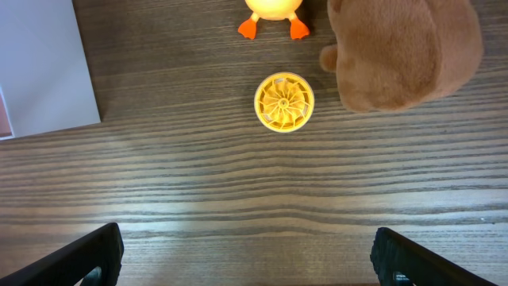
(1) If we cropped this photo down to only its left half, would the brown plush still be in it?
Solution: No.
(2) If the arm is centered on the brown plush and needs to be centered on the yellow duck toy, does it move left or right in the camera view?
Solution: Left.
